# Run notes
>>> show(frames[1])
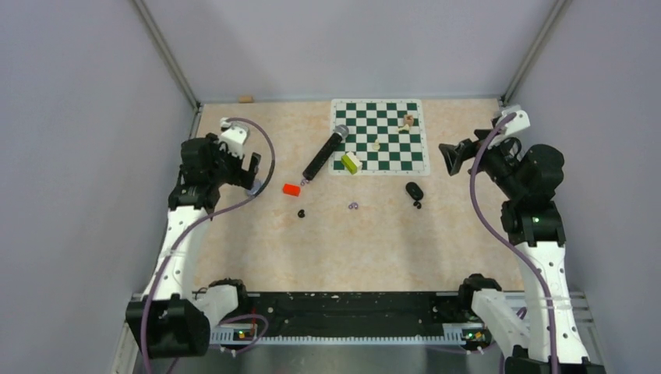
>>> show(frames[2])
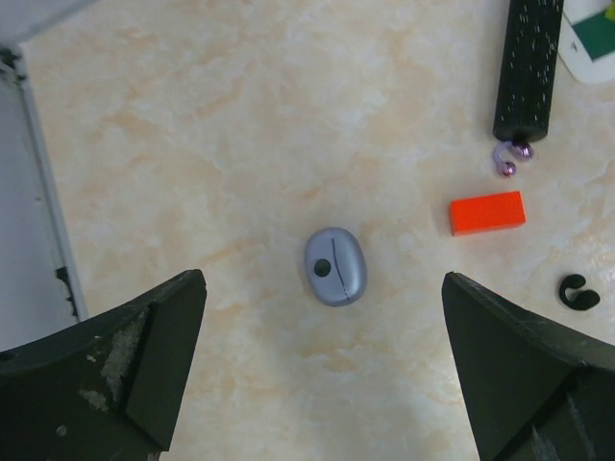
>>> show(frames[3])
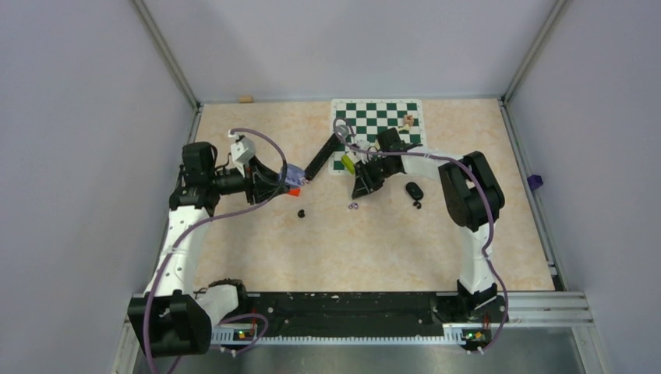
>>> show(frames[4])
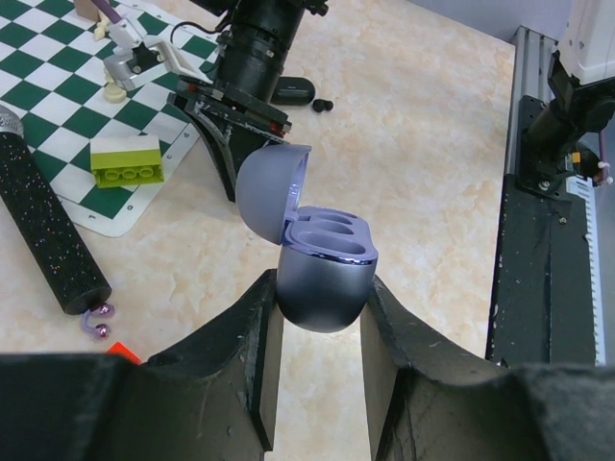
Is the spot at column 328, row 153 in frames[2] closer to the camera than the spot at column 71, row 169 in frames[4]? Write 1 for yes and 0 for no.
1
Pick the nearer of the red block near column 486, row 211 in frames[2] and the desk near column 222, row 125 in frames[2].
the red block
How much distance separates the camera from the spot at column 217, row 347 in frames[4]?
~0.08 metres
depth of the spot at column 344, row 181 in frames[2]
~0.36 metres
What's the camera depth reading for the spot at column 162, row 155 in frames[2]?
~0.41 metres
